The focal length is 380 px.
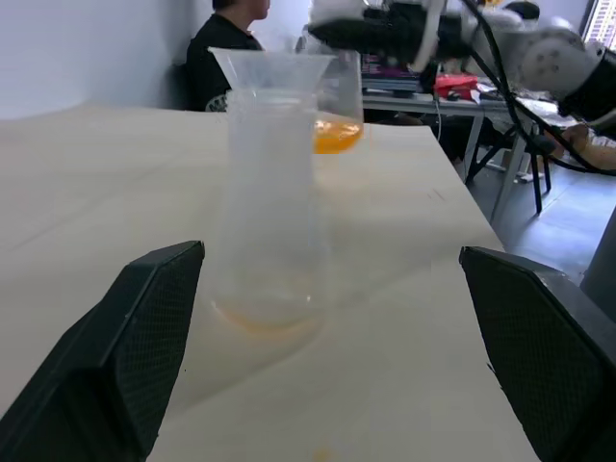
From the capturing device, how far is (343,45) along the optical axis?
29.7cm

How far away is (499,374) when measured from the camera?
8.1 cm

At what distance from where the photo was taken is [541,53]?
0.967ft

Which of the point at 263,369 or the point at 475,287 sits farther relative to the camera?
the point at 263,369

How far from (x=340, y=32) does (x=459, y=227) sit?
0.657ft

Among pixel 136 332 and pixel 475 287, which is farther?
pixel 475 287

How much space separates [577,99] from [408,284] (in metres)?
0.225

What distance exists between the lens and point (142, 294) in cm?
6.7

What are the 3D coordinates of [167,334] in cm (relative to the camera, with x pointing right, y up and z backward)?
(-2.8, -2.0, -7.5)

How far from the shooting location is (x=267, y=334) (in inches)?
8.25

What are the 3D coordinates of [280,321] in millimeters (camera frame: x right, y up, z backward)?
(-15, -52, -218)

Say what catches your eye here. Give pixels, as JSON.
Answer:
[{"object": "funnel", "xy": [271, 70]}]

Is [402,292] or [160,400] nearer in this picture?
[160,400]

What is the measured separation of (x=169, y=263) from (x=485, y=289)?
0.072 metres

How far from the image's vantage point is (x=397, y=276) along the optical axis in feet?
0.883

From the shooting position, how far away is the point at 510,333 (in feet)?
0.253

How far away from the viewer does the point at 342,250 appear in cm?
29.5

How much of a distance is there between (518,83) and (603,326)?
1.044 ft
